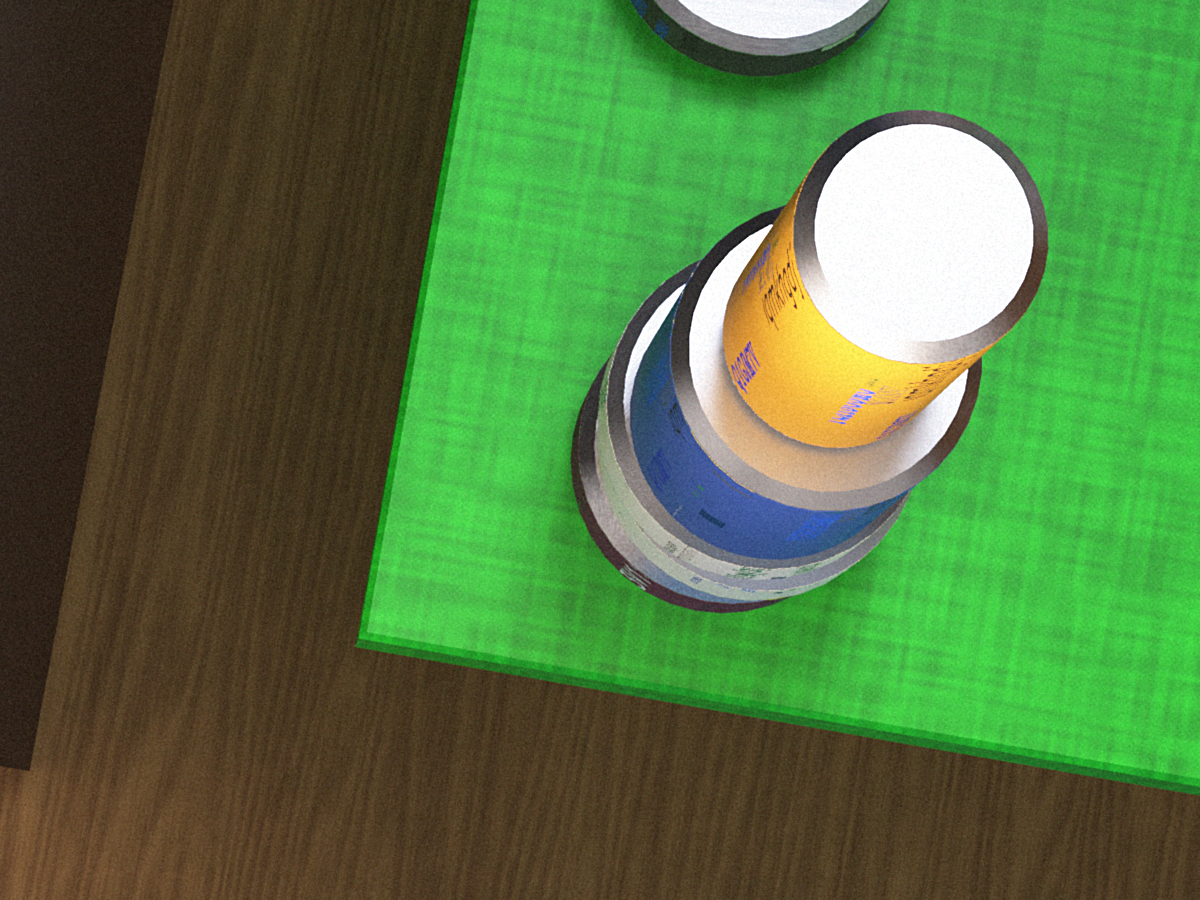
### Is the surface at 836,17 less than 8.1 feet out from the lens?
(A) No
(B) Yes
B

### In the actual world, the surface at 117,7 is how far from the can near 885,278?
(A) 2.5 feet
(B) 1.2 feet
A

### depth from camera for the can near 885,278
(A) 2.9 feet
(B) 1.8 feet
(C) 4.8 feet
A

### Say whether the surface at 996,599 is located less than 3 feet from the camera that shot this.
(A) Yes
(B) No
B

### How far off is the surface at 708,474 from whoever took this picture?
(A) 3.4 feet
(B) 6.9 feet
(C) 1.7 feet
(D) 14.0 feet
A

